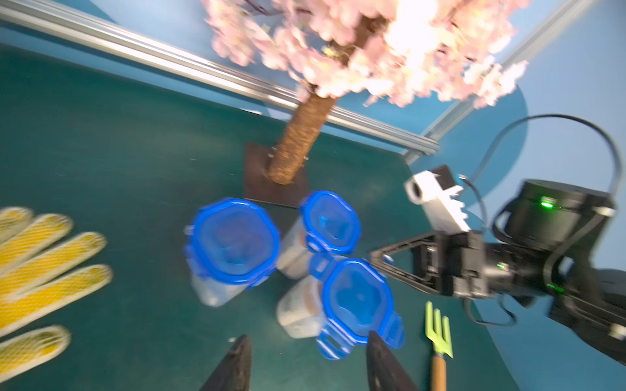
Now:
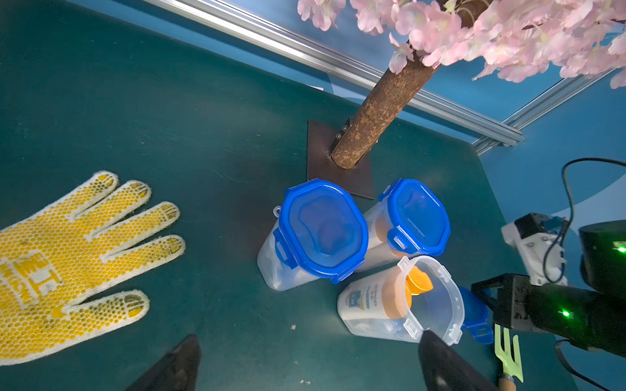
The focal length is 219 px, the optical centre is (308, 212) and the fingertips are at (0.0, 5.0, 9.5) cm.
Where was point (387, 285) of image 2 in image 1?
[308, 286]
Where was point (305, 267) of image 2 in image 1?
[215, 277]
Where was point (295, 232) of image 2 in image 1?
[206, 247]
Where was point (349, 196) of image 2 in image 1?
[264, 210]
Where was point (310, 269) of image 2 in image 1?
[220, 279]
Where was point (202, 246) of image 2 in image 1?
[132, 273]
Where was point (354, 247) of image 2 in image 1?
[266, 255]
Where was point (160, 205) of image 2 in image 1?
[83, 236]
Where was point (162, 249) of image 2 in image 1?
[84, 281]
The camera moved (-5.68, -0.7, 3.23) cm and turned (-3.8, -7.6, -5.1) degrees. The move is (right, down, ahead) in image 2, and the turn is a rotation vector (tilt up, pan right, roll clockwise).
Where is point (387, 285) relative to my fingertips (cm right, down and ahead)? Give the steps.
Same point in image 1: (308, 286)
Lens distortion: small
Corrected for the turn = (308, 286) rotated by (3.8, 7.6, 5.1) degrees = (331, 272)
Disparity in x = 331 - 387 = -56 px
Pixels from centre = 331 - 308 = 23 px
Depth = (focal length · move right - pixels from centre · move ahead) / disparity = (219 · (-5.68) - 23 · 3.23) / (-56) = (-1243.92 - 74.29) / (-56) = -1318.21 / (-56) = 23.5 cm
Right of the camera ≈ 8.4 cm
Down from the camera ≈ 7.2 cm
From the fingertips = (right, down, depth) - fingertips = (8.4, 7.2, 23.5) - (0.0, 5.0, 9.5) = (8.4, 2.2, 14.0) cm
Between the fingers? no
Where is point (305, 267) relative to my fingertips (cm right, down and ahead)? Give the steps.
Same point in image 1: (215, 277)
Lens distortion: small
Corrected for the turn = (215, 277) rotated by (3.8, 7.6, 5.1) degrees = (244, 252)
Disparity in x = 244 - 305 = -61 px
Pixels from centre = 244 - 308 = -64 px
Depth = (focal length · move right - pixels from centre · move ahead) / disparity = (219 · (-5.68) - (-64) · 3.23) / (-61) = (-1243.92 - (-206.72)) / (-61) = -1037.2 / (-61) = 17.0 cm
Right of the camera ≈ -0.2 cm
Down from the camera ≈ 3.9 cm
From the fingertips = (right, down, depth) - fingertips = (-0.2, 3.9, 17.0) - (0.0, 5.0, 9.5) = (-0.2, -1.1, 7.5) cm
Between the fingers? no
